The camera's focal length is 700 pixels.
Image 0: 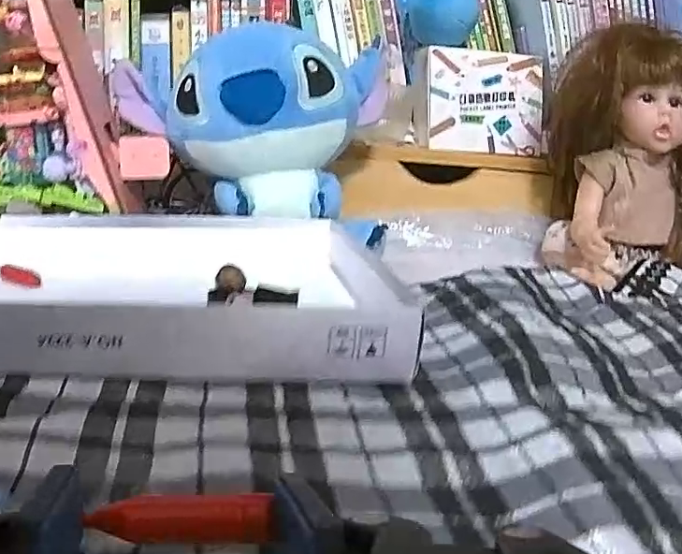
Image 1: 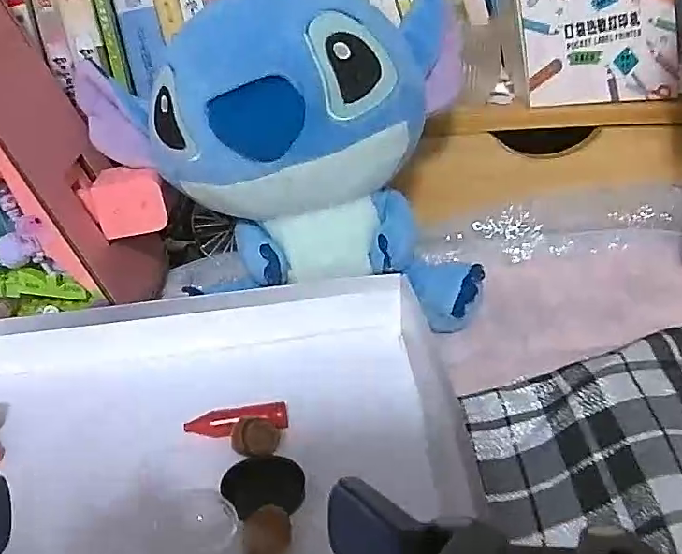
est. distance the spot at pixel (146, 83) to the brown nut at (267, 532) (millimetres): 336
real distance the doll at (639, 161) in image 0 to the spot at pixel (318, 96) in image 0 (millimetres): 278
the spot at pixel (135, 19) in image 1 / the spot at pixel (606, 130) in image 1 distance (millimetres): 325
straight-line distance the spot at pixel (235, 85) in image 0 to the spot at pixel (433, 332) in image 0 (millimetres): 226
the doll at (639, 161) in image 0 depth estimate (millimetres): 550
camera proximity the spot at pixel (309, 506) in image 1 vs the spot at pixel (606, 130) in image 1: spot at pixel (309, 506) in image 1
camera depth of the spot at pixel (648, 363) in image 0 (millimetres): 365
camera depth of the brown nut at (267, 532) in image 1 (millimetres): 230
